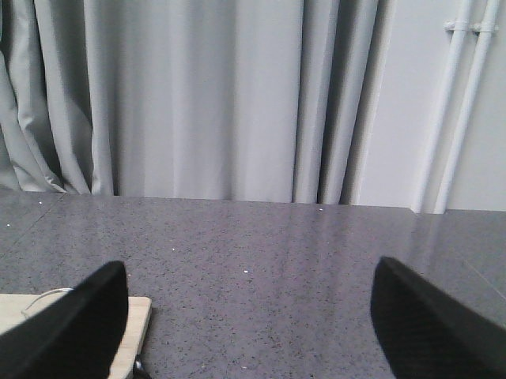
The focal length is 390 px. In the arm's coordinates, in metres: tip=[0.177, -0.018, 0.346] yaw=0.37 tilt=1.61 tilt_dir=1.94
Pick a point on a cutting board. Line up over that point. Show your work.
Cutting board: at (13, 304)
Spot straight below the gripper: below the image
Gap right in the image ≈ -0.251 m
Gap up in the image ≈ 0.253 m
Image right, in the arm's axes = (cos(yaw), sin(yaw)) = (cos(0.37), sin(0.37)) = (0.932, 0.362)
Image up, in the arm's axes = (-sin(yaw), cos(yaw)) = (-0.362, 0.932)
Move = gap right × image right + gap up × image up = -0.251 × (0.932, 0.362) + 0.253 × (-0.362, 0.932) = (-0.326, 0.145) m
Target = tip + move = (0.177, -0.018) + (-0.326, 0.145) = (-0.149, 0.127) m
Length of the move = √((-0.326)² + 0.145²) = 0.357 m
Already lined up (within 0.02 m)? 0.357 ≥ 0.02, so no
